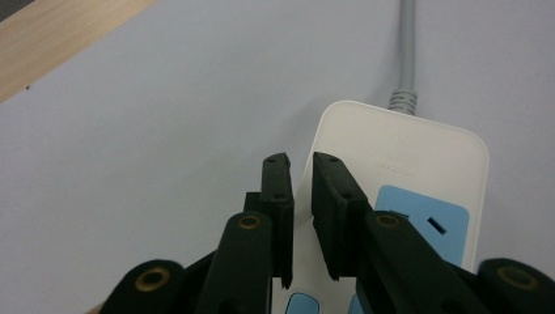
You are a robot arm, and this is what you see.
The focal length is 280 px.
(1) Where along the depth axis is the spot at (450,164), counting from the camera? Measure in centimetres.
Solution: 11.4 cm from the camera.
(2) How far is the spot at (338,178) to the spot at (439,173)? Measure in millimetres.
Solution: Close to 57 mm.
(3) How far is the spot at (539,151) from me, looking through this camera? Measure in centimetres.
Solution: It's 14.2 cm away.
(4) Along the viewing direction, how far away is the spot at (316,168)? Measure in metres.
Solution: The camera is 0.093 m from the spot at (316,168).
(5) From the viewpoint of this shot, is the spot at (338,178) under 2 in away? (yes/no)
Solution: no
